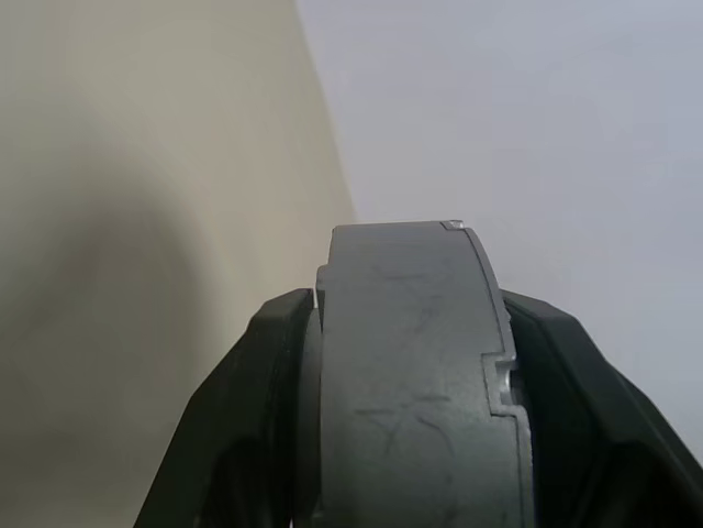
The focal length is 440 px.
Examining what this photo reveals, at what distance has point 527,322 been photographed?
71mm

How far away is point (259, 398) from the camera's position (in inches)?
2.39

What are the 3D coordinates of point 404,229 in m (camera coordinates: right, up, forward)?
(0.011, 0.008, 0.091)

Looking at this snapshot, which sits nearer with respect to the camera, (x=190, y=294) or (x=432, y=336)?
(x=432, y=336)

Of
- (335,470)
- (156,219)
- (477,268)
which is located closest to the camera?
(335,470)

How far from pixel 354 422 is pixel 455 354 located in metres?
0.018

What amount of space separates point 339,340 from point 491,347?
0.023 metres

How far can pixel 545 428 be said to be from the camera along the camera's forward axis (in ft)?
0.216

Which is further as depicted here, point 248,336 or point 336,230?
point 336,230

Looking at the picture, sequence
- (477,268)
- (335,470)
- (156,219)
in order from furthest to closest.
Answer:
1. (156,219)
2. (477,268)
3. (335,470)

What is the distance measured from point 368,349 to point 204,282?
4.56 inches

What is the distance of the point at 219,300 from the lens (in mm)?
173

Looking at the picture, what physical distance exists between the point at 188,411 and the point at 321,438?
0.065 feet

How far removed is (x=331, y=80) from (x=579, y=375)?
50.5cm

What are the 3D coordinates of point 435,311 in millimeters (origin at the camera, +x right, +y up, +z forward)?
(14, -8, 71)

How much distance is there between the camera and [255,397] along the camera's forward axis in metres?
0.061

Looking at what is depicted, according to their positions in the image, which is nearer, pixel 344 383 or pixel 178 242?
pixel 344 383

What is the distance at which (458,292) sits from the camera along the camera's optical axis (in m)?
0.074

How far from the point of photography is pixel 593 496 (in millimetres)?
57

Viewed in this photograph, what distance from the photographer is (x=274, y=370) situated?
0.212 ft

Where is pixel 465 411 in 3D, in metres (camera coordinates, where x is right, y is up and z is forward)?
(0.016, -0.021, 0.061)

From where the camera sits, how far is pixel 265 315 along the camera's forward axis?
0.256 feet
